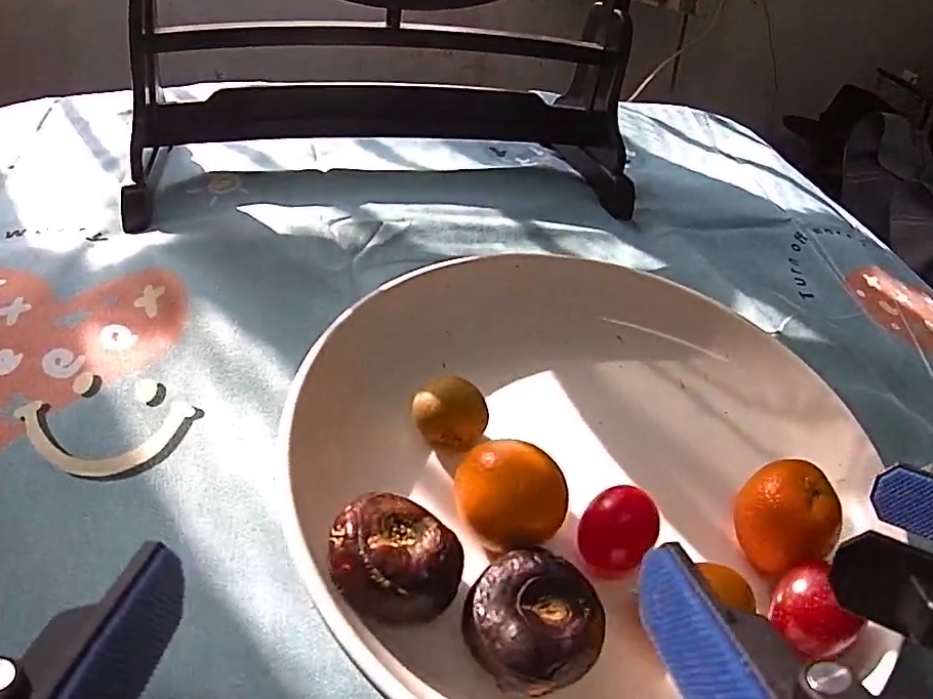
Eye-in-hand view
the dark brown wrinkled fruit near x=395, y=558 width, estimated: 4.0 centimeters.
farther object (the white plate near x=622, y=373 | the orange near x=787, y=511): The white plate.
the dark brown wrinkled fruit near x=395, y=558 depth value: 17.5 centimeters.
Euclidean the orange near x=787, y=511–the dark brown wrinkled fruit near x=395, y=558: 14.4 centimeters.
